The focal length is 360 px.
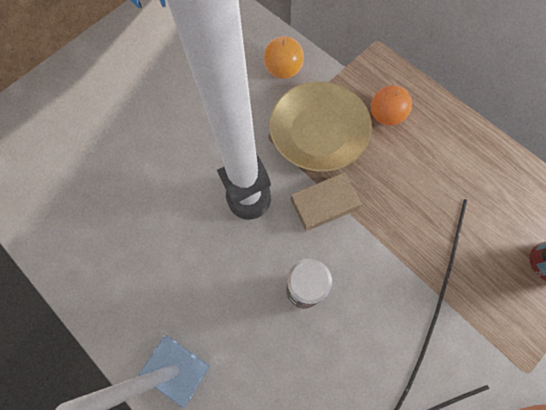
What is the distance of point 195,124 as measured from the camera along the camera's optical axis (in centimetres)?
65.2

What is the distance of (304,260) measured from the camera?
43.7 cm

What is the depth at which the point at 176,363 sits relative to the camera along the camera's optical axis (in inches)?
20.23

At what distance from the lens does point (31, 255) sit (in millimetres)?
583

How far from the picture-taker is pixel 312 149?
0.62 metres

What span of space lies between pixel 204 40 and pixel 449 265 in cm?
49.7

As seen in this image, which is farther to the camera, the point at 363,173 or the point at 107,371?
the point at 363,173

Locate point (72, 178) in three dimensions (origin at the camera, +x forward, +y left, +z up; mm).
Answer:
(624, 345, 45)

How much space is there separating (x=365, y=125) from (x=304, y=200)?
17.2 centimetres

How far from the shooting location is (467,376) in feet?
1.68

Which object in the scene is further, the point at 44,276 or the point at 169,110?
the point at 169,110

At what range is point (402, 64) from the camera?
0.68m

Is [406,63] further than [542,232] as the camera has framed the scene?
Yes

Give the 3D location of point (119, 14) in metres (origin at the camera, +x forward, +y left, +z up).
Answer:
(0.736, 0.310, 0.384)

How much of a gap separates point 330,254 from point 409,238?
0.13 metres

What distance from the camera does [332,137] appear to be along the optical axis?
63.2 cm

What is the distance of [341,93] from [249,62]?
0.19 m

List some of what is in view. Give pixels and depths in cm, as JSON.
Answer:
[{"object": "can", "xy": [308, 283], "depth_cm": 42.8}, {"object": "plate", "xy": [320, 125], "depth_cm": 64.0}, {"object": "box", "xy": [325, 202], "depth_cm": 57.1}]
